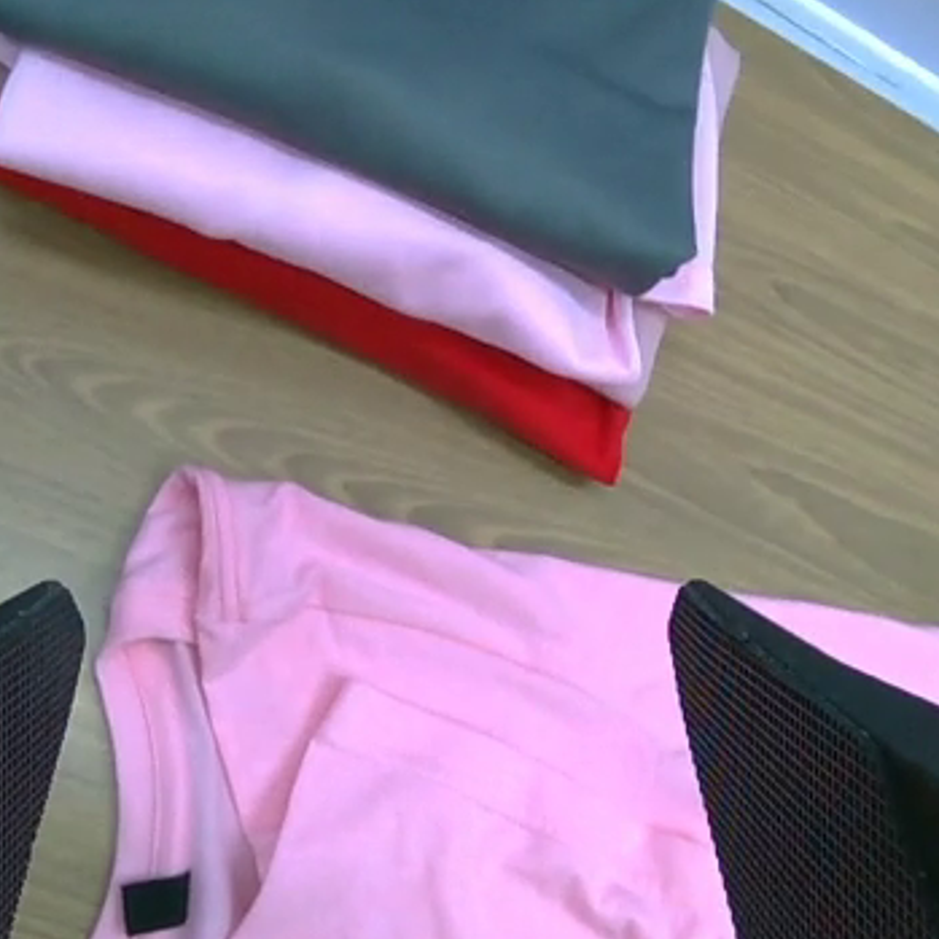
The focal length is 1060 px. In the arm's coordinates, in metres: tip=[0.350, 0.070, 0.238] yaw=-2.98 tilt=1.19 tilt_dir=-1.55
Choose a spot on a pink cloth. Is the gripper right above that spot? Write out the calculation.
Pink cloth: pixel (402, 743)
Where the gripper would land: (164, 712)
Error right in the image ≈ 0.083 m
Error up in the image ≈ -0.009 m
Image right, in the arm's axes = (cos(yaw), sin(yaw)) = (cos(-2.98), sin(-2.98)) = (-0.987, -0.161)
Image up, in the arm's axes = (-sin(yaw), cos(yaw)) = (0.161, -0.987)
Move = error right · image right + error up · image up = 0.083 · (-0.987, -0.161) + (-0.009) · (0.161, -0.987) = (-0.083, -0.004) m
Goal = tip + move = (0.350, 0.070) + (-0.083, -0.004) = (0.267, 0.066) m
Distance to move = √((-0.083)² + (-0.004)²) = 0.083 m
Lined up (within 0.02 m)? 0.083 ≥ 0.02, so no
